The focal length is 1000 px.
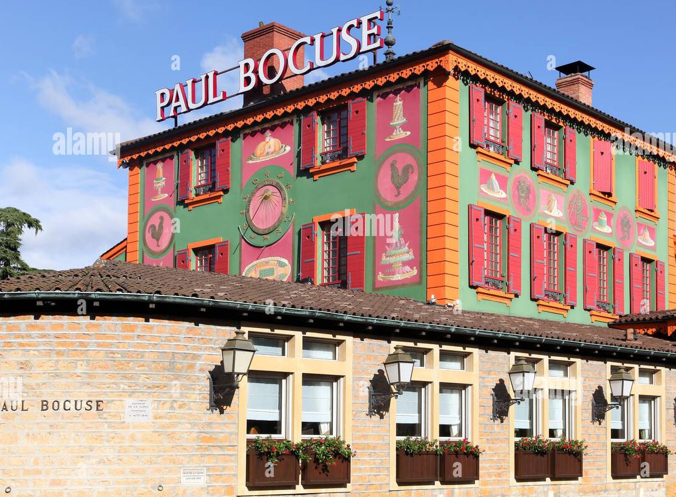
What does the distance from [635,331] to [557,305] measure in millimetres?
2463

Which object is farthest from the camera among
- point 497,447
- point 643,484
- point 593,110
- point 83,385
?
point 593,110

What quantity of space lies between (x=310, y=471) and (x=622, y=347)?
9.02m

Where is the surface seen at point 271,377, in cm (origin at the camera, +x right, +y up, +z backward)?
(-105, -203, -1582)

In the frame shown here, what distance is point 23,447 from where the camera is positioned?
45.3ft

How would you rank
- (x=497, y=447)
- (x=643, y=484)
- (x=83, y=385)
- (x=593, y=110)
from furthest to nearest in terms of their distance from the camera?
(x=593, y=110)
(x=643, y=484)
(x=497, y=447)
(x=83, y=385)

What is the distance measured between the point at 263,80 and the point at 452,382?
41.9 feet

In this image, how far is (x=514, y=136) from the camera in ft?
82.3

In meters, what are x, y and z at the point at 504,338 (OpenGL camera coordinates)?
(3.19, -1.72, -19.11)

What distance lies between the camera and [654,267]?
30.1 meters

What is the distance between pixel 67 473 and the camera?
44.8ft

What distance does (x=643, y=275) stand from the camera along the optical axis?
29627 millimetres

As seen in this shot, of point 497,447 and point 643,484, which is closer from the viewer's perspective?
point 497,447

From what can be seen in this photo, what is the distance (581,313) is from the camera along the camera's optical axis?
87.7 feet

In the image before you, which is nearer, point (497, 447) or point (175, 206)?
point (497, 447)

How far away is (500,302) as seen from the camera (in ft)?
78.4

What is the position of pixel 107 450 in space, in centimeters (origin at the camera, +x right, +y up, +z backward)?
(-314, -275, -1377)

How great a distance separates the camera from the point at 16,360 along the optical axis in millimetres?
14072

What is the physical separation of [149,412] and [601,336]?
491 inches

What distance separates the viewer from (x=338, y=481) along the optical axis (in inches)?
634

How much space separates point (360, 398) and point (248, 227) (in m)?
11.5

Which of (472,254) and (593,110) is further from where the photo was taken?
(593,110)

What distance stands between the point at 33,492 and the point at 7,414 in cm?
113
